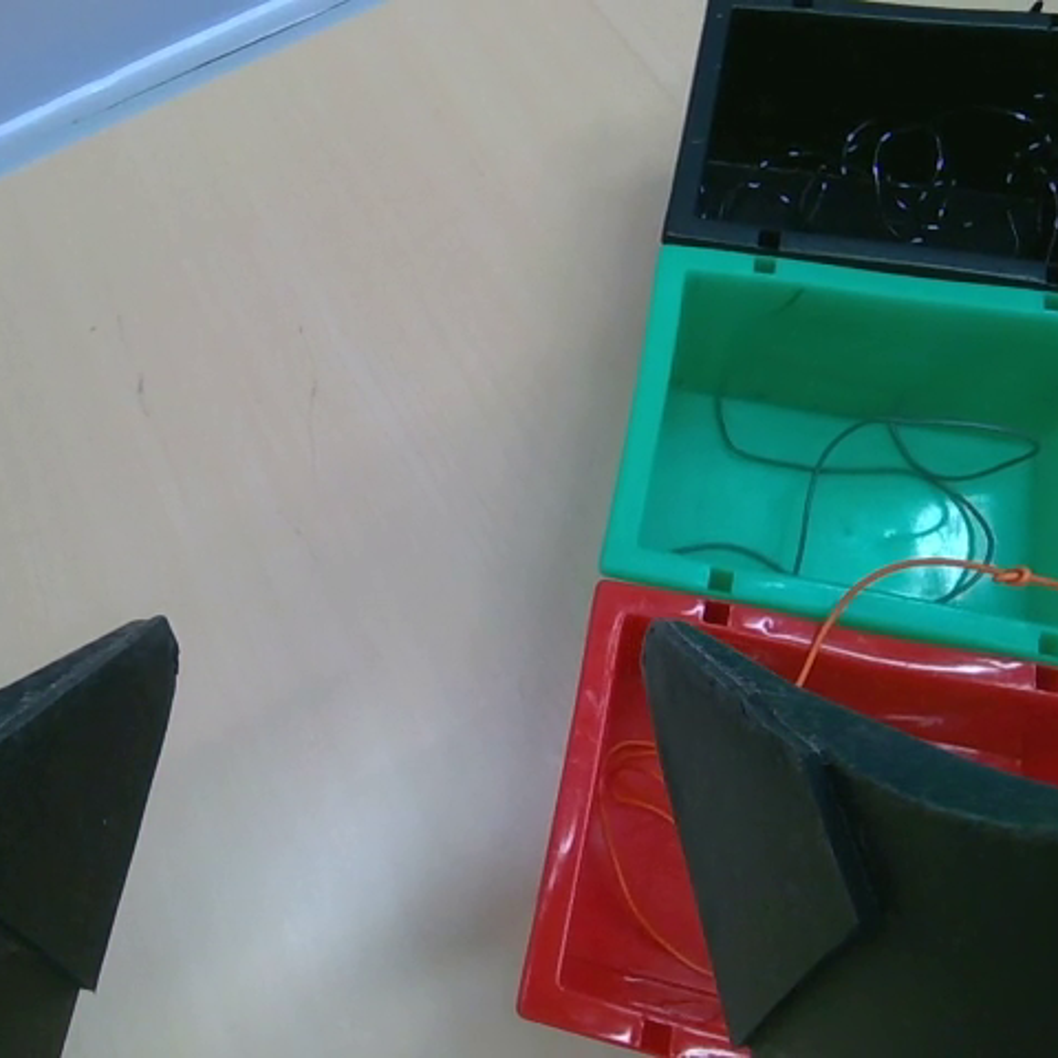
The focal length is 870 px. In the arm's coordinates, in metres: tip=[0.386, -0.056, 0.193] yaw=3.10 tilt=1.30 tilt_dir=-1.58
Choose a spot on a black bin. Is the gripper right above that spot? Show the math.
Black bin: at (926, 142)
Going straight down, the gripper lands at: (486, 777)
Error right in the picture ≈ 0.190 m
Error up in the picture ≈ 0.243 m
Picture right, in the arm's axes = (cos(yaw), sin(yaw)) = (cos(3.10), sin(3.10)) = (-0.999, 0.042)
Picture up, in the arm's axes = (-sin(yaw), cos(yaw)) = (-0.042, -0.999)
Move = error right × picture right + error up × picture up = 0.190 × (-0.999, 0.042) + 0.243 × (-0.042, -0.999) = (-0.200, -0.235) m
Goal = tip + move = (0.386, -0.056) + (-0.200, -0.235) = (0.186, -0.291) m
Distance to move = √((-0.200)² + (-0.235)²) = 0.309 m
Lined up (within 0.02 m)? 0.309 ≥ 0.02, so no
